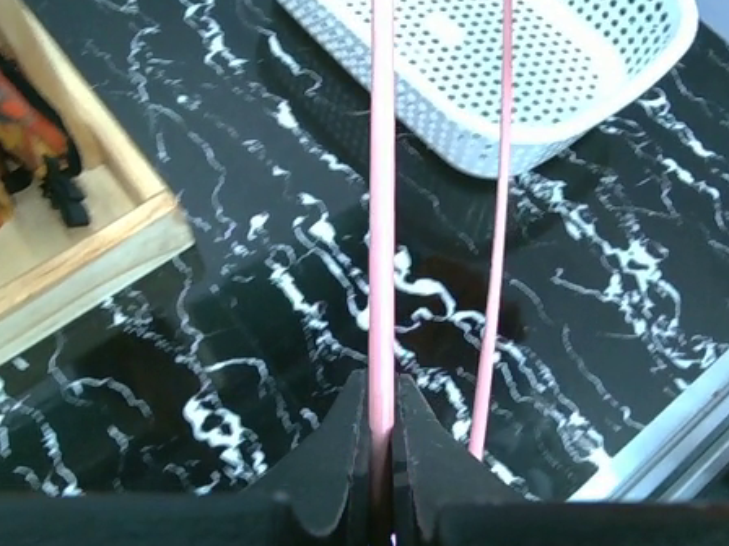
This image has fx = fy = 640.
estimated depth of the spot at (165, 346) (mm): 431
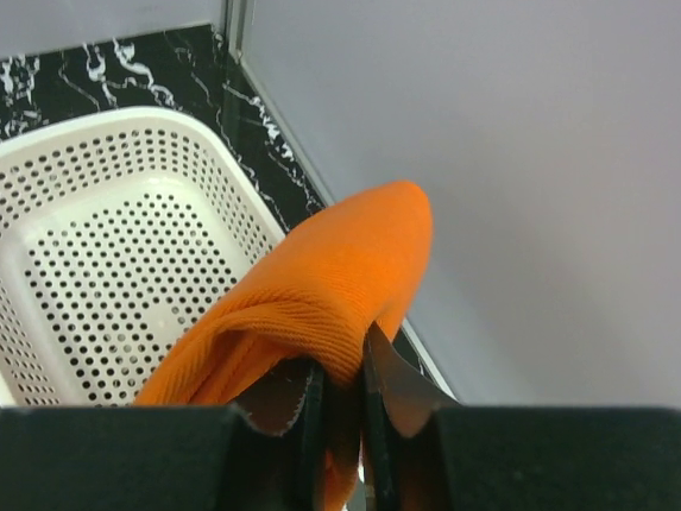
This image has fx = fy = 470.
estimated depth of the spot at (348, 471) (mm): 107
